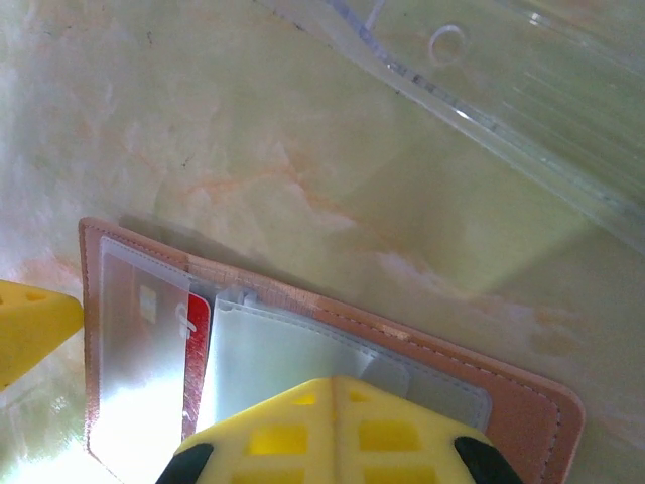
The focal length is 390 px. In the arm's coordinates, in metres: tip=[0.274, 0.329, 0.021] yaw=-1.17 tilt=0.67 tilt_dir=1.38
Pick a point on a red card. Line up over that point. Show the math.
Red card: at (196, 323)
Going straight down, the gripper lands at: (348, 385)
Gap right in the image ≈ -0.047 m
Gap up in the image ≈ 0.011 m
Image right, in the arm's axes = (cos(yaw), sin(yaw)) = (cos(-1.17), sin(-1.17)) = (0.390, -0.921)
Image up, in the arm's axes = (-sin(yaw), cos(yaw)) = (0.921, 0.390)
Move = gap right × image right + gap up × image up = -0.047 × (0.390, -0.921) + 0.011 × (0.921, 0.390) = (-0.008, 0.048) m
Goal = tip + move = (0.274, 0.329) + (-0.008, 0.048) = (0.266, 0.377) m
Length of the move = √((-0.008)² + 0.048²) = 0.049 m
Lined up already (within 0.02 m)? 0.049 ≥ 0.02, so no
